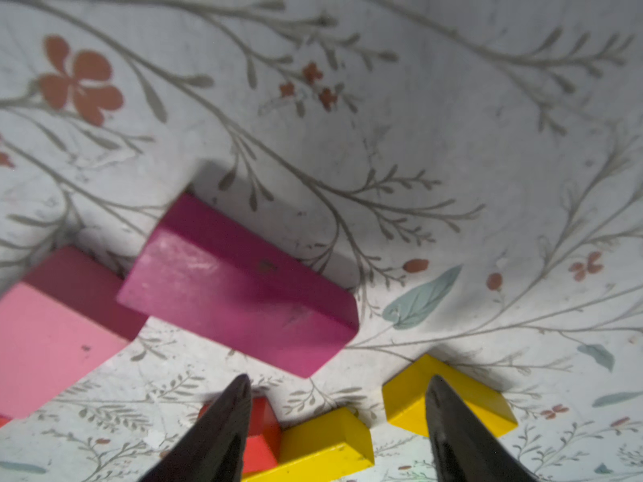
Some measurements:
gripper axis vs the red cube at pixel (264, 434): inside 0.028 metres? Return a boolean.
false
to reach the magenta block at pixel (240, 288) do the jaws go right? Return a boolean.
false
